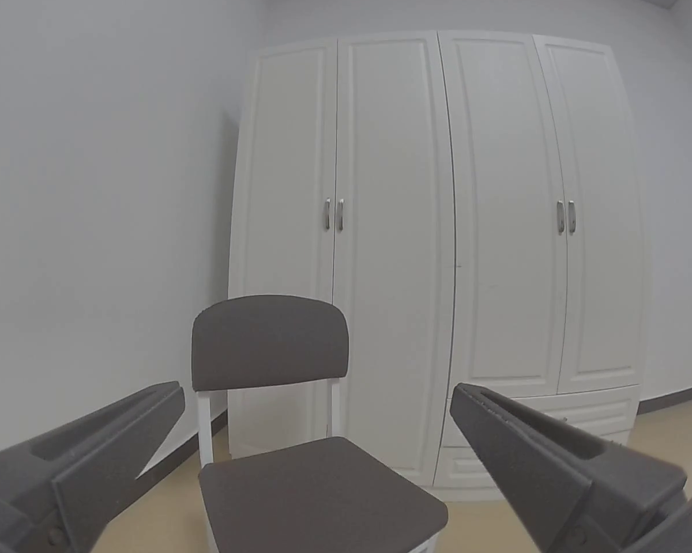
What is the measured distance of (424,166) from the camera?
0.95 meters

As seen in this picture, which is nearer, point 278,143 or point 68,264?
point 68,264

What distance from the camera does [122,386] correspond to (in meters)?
0.79

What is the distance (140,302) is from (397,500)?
0.93m

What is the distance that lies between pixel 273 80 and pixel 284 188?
467 millimetres

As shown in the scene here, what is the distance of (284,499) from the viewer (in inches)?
19.18

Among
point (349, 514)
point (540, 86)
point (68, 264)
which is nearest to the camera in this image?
point (349, 514)

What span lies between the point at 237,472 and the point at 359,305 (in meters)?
0.61

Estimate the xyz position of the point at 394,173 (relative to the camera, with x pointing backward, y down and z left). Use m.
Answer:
(-0.966, -0.344, -0.166)

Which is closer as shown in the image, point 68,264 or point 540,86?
point 68,264

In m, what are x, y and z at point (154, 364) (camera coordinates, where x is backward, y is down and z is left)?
(-0.939, 0.336, 0.682)

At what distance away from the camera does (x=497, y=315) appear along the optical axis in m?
0.94

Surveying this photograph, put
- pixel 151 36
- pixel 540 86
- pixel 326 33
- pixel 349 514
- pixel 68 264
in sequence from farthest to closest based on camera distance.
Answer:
pixel 326 33 → pixel 540 86 → pixel 151 36 → pixel 68 264 → pixel 349 514

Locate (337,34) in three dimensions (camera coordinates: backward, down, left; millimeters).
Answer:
(-1489, -1487, 18)

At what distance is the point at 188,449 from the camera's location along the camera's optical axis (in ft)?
3.64

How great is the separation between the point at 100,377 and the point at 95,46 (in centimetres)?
100.9

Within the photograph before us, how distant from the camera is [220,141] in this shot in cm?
126.8

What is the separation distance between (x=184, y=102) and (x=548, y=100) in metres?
1.42

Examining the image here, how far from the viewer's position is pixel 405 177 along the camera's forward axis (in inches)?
37.87

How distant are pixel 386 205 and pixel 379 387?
61.4cm

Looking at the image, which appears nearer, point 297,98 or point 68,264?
point 68,264

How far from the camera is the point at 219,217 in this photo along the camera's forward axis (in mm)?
1318

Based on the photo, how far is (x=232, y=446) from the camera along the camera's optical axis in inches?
42.59
